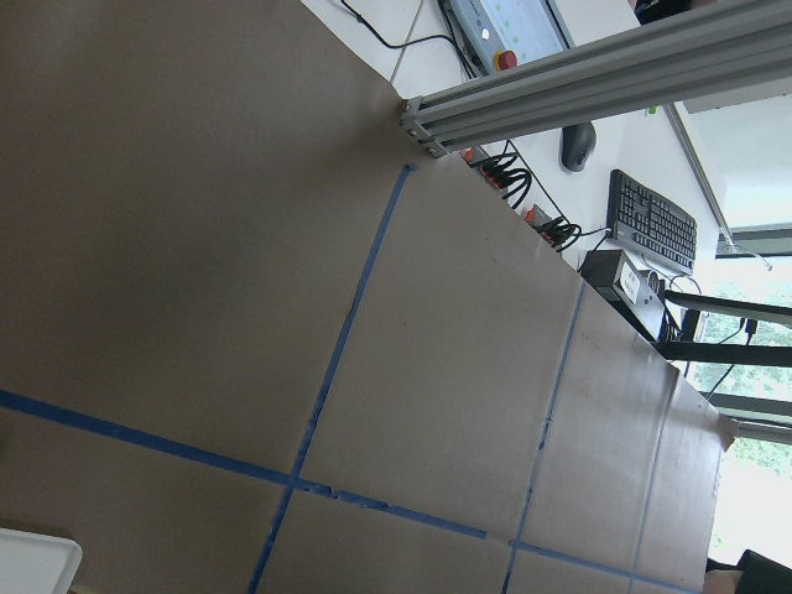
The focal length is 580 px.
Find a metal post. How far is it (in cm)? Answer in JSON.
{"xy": [730, 43], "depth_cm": 39.2}
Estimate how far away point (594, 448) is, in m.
0.921
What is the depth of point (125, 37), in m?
0.418
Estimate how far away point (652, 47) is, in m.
0.417
